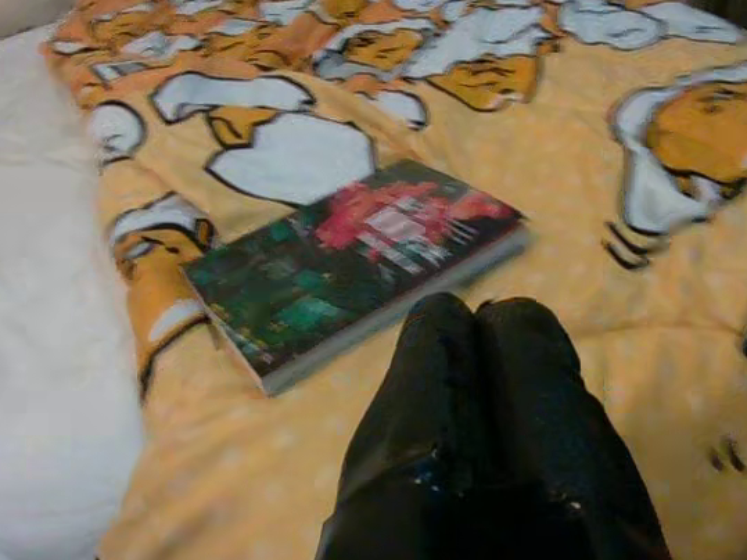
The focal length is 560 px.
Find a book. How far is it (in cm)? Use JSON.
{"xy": [351, 259], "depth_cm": 35.7}
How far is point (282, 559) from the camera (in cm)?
25.9
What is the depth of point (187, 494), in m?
0.28
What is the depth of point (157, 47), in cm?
82.2
